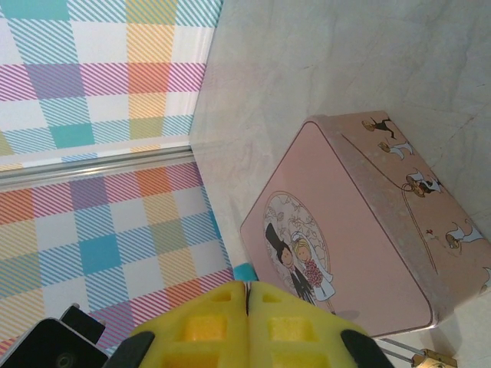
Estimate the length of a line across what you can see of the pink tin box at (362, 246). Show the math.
True size ≈ 17.7 cm
Endpoints: (287, 151), (427, 327)
Size in pixels = √((427 − 287)² + (327 − 151)²) = 225 px
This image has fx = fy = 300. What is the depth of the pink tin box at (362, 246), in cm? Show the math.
Distance from the camera = focal length × true size ÷ size in pixels = 300 × 17.7 ÷ 225 = 23.6 cm
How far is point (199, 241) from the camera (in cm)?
84.5
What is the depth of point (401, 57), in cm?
26.1
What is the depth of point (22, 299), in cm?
66.4
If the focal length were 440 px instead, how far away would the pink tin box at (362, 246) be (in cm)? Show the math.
Distance from the camera = focal length × true size ÷ size in pixels = 440 × 17.7 ÷ 225 = 34.6 cm
